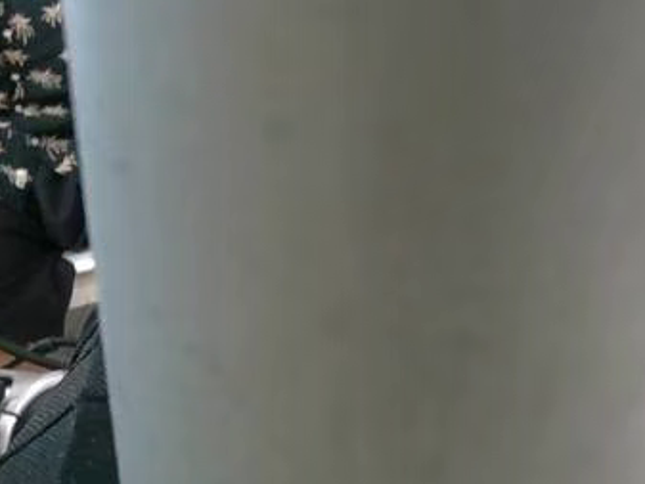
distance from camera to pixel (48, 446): 0.068 m
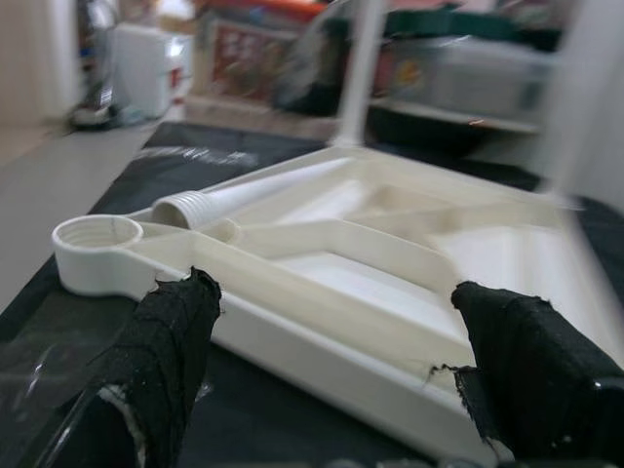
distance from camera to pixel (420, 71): 0.888 m
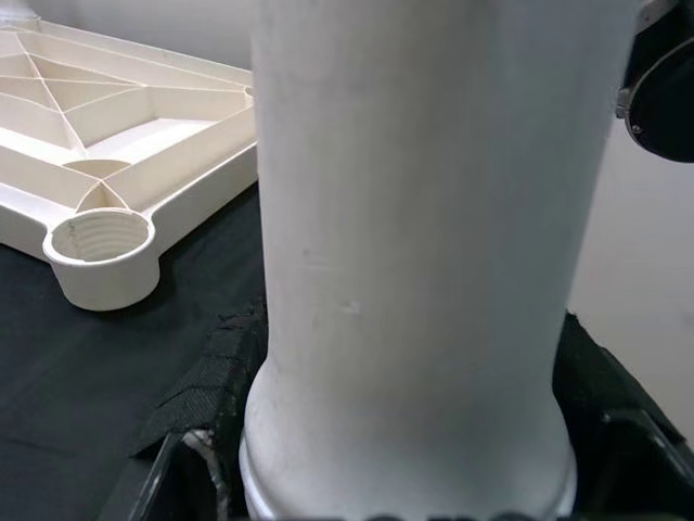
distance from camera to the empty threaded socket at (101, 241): 0.271 m
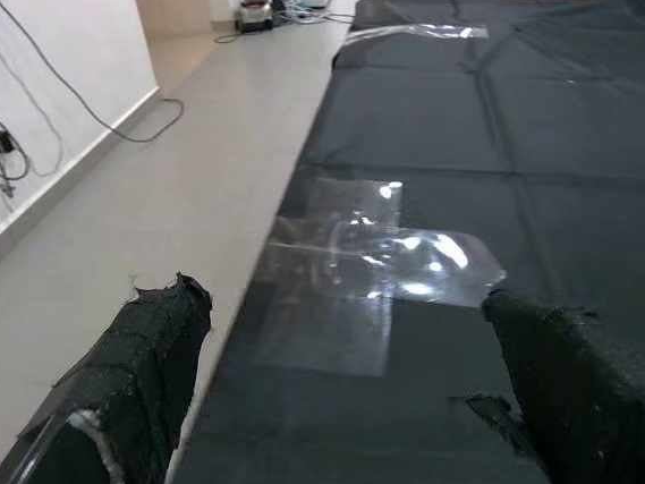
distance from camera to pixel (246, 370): 0.212 m
